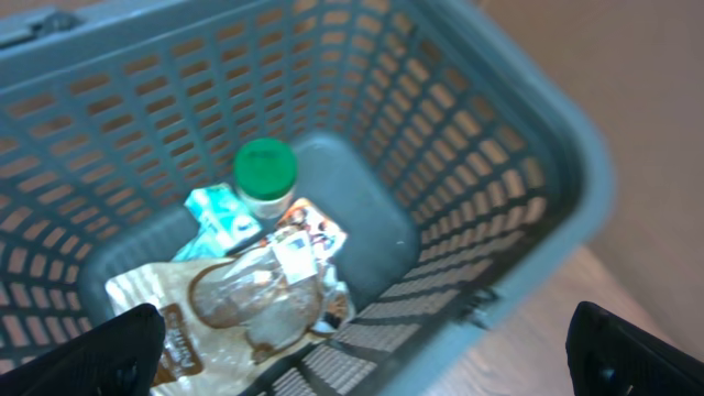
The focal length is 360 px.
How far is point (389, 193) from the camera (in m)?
0.479
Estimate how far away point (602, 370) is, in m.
0.073
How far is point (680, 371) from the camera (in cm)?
6.0
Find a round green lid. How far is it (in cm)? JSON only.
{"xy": [265, 158], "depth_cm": 38.5}
